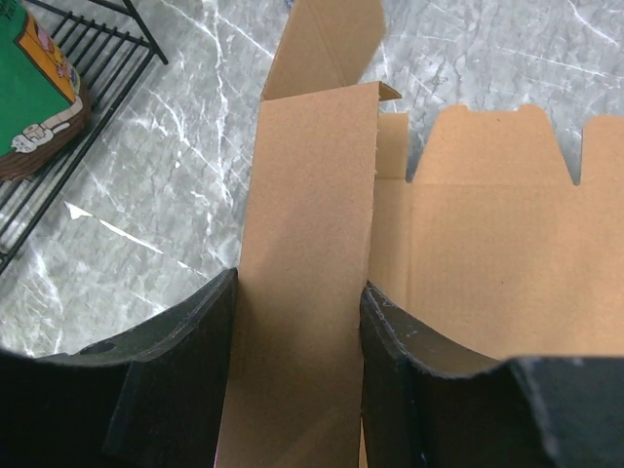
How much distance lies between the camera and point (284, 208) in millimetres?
134

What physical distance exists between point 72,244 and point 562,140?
0.394 metres

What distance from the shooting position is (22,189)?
0.317 metres

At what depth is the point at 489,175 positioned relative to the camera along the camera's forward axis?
0.224 meters

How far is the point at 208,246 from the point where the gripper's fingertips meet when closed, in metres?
0.160

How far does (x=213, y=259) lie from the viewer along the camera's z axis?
0.946ft

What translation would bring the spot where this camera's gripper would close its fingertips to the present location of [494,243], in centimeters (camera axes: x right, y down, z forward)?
(11.1, -1.4, 6.8)

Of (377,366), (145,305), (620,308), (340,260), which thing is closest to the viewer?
(377,366)

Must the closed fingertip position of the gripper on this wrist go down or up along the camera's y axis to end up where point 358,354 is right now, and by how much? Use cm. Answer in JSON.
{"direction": "down", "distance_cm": 1.8}

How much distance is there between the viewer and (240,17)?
13.93 inches

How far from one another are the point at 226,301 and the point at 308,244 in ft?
0.107

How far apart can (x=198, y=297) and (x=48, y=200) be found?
258 mm

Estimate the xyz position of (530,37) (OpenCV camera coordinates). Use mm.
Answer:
(189, -170, 323)

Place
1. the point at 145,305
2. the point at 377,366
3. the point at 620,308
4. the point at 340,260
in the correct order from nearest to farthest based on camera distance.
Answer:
the point at 377,366 < the point at 340,260 < the point at 620,308 < the point at 145,305

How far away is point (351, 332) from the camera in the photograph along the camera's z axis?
118 mm

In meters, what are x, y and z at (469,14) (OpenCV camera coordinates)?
(0.141, -0.197, 0.335)

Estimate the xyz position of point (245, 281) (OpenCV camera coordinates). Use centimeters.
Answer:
(-2.3, 1.6, 13.4)

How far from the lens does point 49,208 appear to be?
312mm

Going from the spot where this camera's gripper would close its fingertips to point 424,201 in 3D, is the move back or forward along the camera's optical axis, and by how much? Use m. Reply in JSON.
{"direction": "forward", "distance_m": 0.076}

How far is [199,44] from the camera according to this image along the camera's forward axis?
0.348 m

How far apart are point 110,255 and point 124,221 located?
0.029 m

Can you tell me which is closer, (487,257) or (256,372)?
(256,372)

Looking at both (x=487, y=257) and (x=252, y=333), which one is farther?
(x=487, y=257)

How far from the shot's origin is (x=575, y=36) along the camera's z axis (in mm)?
320

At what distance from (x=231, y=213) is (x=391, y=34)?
21.2 centimetres

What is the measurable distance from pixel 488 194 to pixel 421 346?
17.1 cm

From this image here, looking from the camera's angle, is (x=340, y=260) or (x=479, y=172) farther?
(x=479, y=172)
